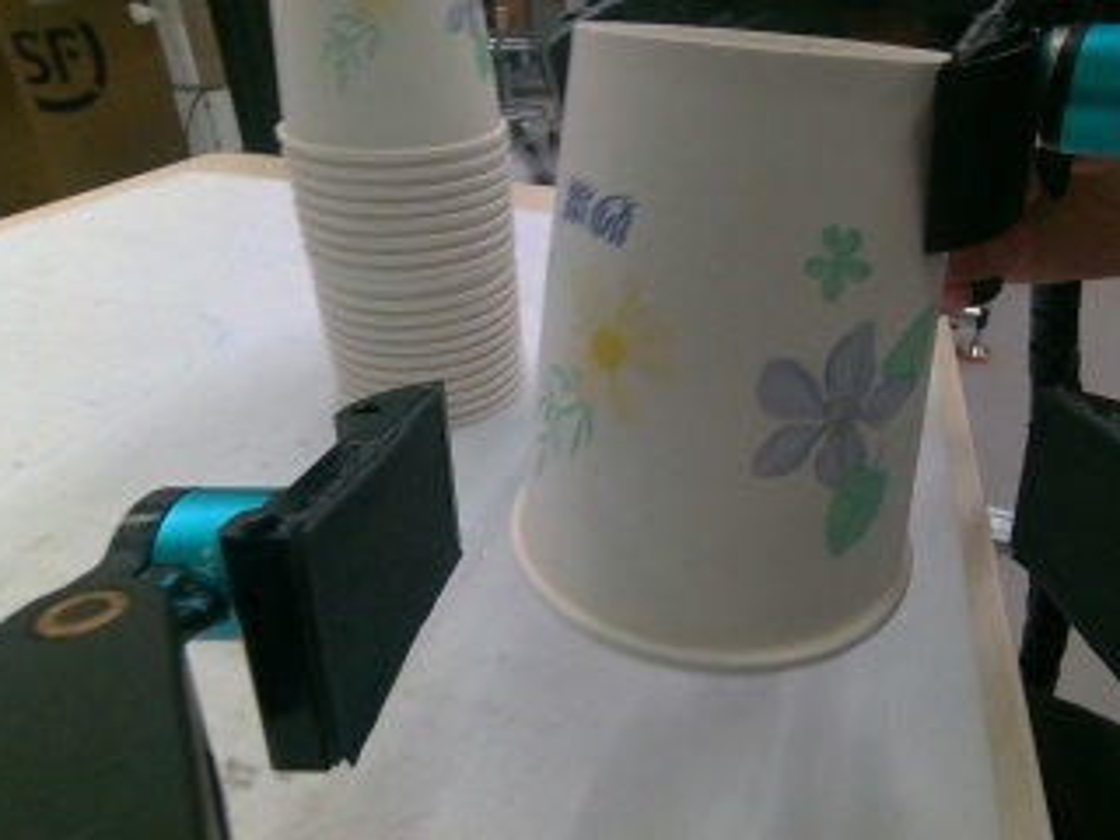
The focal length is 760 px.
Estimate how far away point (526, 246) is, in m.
0.437
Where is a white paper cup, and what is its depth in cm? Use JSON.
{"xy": [743, 292], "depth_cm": 9.2}
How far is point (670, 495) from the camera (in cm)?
10.3
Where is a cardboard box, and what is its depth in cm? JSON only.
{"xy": [54, 71], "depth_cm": 192.9}
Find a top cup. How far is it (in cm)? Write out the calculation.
Pixel: (383, 61)
Opposite edges: (281, 75), (491, 75)
Apparent span = 491 − 281 = 210 px
True span ≈ 6.1 cm
Depth = focal length × true span ÷ apparent span = 760 × 6.1 ÷ 210 = 22.1 cm
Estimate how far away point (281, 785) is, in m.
0.164
